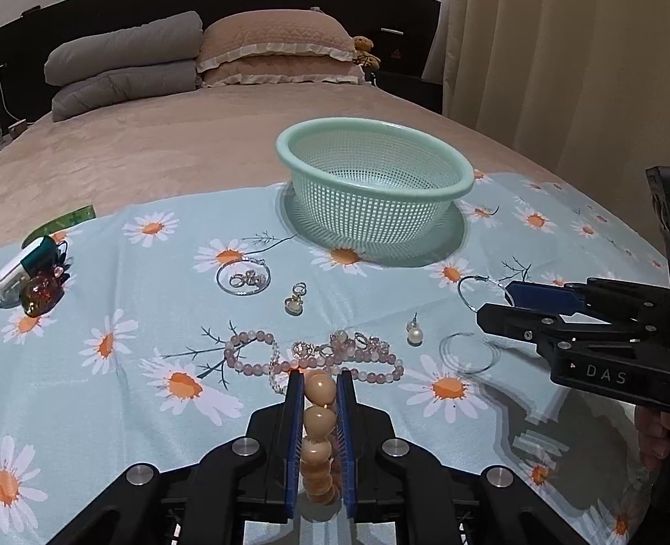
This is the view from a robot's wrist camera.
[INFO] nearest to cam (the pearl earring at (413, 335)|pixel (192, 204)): pearl earring at (413, 335)
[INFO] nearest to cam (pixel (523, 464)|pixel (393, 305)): pixel (523, 464)
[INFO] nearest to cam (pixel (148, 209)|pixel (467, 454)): pixel (467, 454)
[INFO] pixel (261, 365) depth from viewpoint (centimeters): 21
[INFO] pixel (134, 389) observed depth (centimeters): 18
